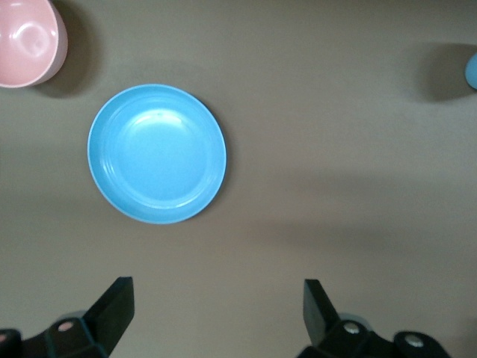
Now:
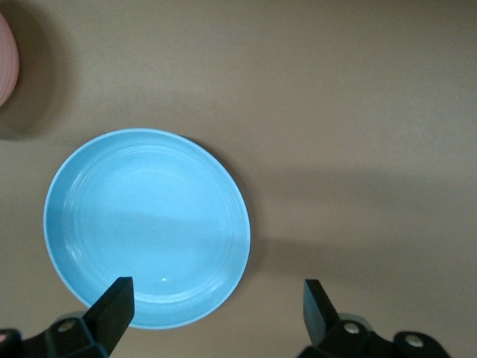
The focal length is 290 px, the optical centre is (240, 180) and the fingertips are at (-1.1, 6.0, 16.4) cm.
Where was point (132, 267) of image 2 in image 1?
[147, 185]
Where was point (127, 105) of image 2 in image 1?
[140, 71]
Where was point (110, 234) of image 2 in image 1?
[131, 162]
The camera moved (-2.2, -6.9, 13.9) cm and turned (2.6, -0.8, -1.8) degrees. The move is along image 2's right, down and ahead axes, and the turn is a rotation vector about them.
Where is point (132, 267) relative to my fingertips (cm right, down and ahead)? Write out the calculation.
Match in image 1: (147, 185)
Lens distortion: small
Corrected for the turn = (147, 185) rotated by (-2.6, 0.8, 1.8) degrees = (151, 195)
Shift in y = 195 - 267 = -72 px
Pixels from centre = 195 - 180 = 15 px
Depth = (focal length · move down - pixels from centre · move ahead) / shift = (290 · (-6.9) - 15 · 13.9) / (-72) = (-2001 - 208.5) / (-72) = -2209.5 / (-72) = 30.7 cm
Right of the camera = (x - centre x) · depth / focal length = (132 - 240) · 30.7 / 290 = -11.4 cm
Down from the camera = (y - centre y) · depth / focal length = (267 - 180) · 30.7 / 290 = 9.2 cm
Offset = (right, down, depth) - fingertips = (-11.4, 9.2, 30.7) - (-1.1, 6.0, 16.4) = (-10.3, 3.2, 14.3) cm
Between the fingers? no
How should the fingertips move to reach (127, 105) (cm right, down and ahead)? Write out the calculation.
Match in image 1: (140, 71)
Lens distortion: small
Corrected for the turn = (140, 71) rotated by (-2.6, 0.8, 1.8) degrees = (149, 83)
Shift in x = 149 - 127 = 22 px
Pixels from centre = 149 - 240 = -91 px
Depth = (focal length · move right - pixels from centre · move ahead) / shift = (290 · (-2.2) - (-91) · 13.9) / 22 = (-638 - (-1264.9)) / 22 = 626.9 / 22 = 28.5 cm
Right of the camera = (x - centre x) · depth / focal length = (127 - 240) · 28.5 / 290 = -11.1 cm
Down from the camera = (y - centre y) · depth / focal length = (105 - 180) · 28.5 / 290 = -7.4 cm
Offset = (right, down, depth) - fingertips = (-11.1, -7.4, 28.5) - (-1.1, 6.0, 16.4) = (-10.0, -13.4, 12.1) cm
Between the fingers? no
